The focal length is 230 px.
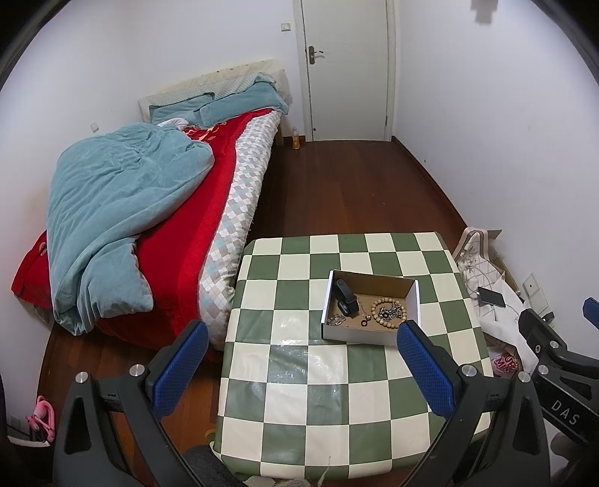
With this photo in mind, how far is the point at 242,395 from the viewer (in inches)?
13.87

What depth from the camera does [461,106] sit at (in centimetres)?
87.9

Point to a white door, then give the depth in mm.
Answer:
[346,67], 1560 mm

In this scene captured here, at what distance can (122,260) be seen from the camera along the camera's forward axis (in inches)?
17.18

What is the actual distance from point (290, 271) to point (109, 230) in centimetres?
51.1

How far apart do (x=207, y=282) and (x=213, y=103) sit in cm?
180.4

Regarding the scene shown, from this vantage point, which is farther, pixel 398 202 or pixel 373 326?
pixel 398 202

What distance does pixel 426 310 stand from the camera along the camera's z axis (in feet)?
1.437

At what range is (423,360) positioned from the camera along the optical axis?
0.263 feet

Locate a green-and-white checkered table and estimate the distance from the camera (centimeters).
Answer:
[299,374], 37.7 centimeters

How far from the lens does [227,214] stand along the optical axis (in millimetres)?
684

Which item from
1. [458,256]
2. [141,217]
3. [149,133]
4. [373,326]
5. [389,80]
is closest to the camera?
[373,326]

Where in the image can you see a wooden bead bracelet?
(388, 311)

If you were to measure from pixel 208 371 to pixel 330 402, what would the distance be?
25.13 inches

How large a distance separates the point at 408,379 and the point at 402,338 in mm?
341

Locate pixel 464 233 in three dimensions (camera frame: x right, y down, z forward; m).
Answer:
(0.668, -0.084, 0.772)

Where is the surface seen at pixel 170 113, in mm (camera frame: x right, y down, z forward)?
(-1264, -1356, 1647)

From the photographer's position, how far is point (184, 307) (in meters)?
0.480

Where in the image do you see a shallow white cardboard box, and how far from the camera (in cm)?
(369, 334), 37.0 cm

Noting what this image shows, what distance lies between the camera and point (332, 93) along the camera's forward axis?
1.769 meters

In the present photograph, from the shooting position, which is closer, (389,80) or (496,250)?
(496,250)
